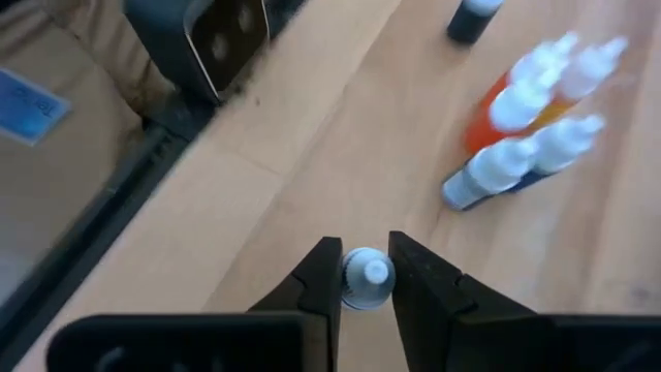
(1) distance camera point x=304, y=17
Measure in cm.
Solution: It's about 18 cm away.
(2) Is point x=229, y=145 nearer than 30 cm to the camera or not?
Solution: yes
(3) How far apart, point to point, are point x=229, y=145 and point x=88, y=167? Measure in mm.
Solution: Close to 342 mm.
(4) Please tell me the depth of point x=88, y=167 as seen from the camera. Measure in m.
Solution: 0.39 m.
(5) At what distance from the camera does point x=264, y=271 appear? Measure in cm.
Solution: 13 cm.
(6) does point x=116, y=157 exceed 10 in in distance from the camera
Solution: yes
